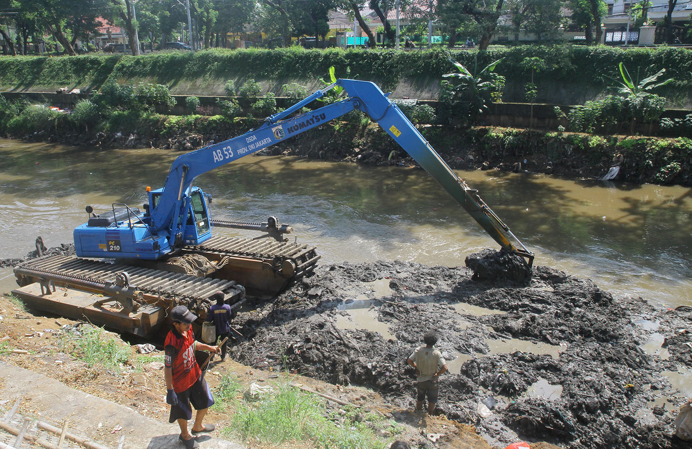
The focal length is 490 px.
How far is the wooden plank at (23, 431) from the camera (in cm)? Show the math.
Opposite edges: (29, 418), (16, 448)
Actual size ~ 30.5 cm
Size in the image = sqrt((29 - 16)**2 + (448 - 418)**2) = 33 px
Depth = focal length * actual size / size in the image = 490 * 30.5 / 33 = 452.9 cm
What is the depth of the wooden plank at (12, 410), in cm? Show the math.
Opposite edges: (20, 398), (5, 421)
Actual size ~ 28.6 cm
Size in the image = sqrt((20 - 5)**2 + (421 - 398)**2) = 27 px
Depth = focal length * actual size / size in the image = 490 * 28.6 / 27 = 519.0 cm
